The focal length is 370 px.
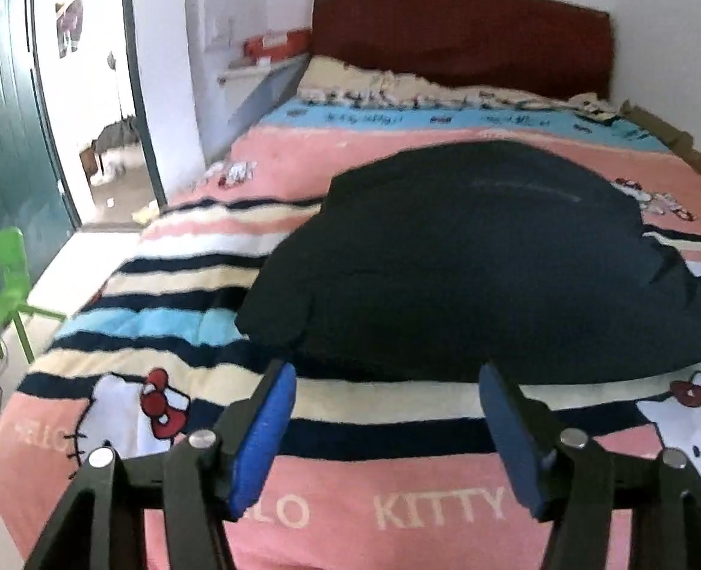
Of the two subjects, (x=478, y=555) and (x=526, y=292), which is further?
(x=526, y=292)

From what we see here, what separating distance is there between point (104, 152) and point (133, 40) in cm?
137.8

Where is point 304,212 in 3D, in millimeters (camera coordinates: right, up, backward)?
(-77, 117, -593)

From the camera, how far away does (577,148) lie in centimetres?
92.5

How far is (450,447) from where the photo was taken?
0.262 metres

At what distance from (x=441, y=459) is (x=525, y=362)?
105 millimetres

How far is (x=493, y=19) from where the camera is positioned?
1248 mm

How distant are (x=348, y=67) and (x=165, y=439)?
1610 mm

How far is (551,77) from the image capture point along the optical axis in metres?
1.335

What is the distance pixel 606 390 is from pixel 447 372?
16.9cm

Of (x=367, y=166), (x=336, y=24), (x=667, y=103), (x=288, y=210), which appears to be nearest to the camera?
(x=367, y=166)

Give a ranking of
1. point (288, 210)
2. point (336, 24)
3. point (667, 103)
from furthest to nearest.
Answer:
point (336, 24) → point (667, 103) → point (288, 210)

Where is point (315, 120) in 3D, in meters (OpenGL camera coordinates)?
(-0.125, 0.545, -1.144)

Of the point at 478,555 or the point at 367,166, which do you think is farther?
the point at 367,166

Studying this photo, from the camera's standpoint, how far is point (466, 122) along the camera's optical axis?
108.0 centimetres

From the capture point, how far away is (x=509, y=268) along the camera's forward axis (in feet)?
0.916

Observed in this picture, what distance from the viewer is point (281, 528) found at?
219mm

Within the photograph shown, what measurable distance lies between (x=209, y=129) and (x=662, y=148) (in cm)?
171.8

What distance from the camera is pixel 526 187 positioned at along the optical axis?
1.048ft

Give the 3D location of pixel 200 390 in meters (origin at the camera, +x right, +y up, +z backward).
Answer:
(-0.143, -0.100, -0.322)

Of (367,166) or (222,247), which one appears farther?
(222,247)

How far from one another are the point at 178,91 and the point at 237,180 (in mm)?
747

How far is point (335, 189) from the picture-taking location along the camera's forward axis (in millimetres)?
477
